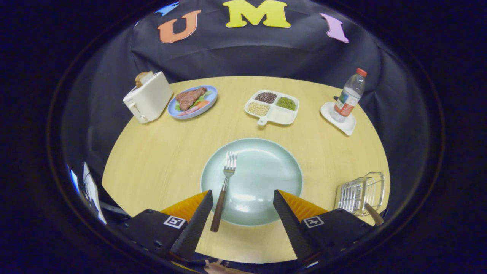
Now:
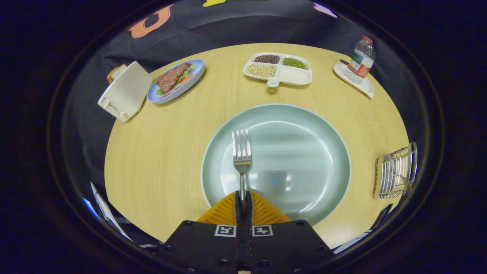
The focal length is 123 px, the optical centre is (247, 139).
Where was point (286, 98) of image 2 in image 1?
[270, 134]
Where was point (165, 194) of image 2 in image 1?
[167, 186]
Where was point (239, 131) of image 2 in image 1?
[231, 152]
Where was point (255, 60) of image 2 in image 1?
[256, 97]
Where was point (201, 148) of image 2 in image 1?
[203, 159]
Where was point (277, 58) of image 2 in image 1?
[274, 97]
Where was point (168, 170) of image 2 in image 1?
[175, 170]
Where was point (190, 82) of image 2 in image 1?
[204, 108]
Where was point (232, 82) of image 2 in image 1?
[235, 114]
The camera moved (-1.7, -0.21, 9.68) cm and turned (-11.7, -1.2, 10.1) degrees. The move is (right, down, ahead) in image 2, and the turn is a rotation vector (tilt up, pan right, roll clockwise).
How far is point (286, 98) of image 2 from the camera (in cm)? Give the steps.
In image 1: (270, 134)
Lens distortion: too large to triangulate
Depth by eye ≈ 21.6 cm
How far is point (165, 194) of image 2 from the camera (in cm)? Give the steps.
In image 1: (167, 186)
Lens distortion: too large to triangulate
Depth by eye ≈ 16.5 cm
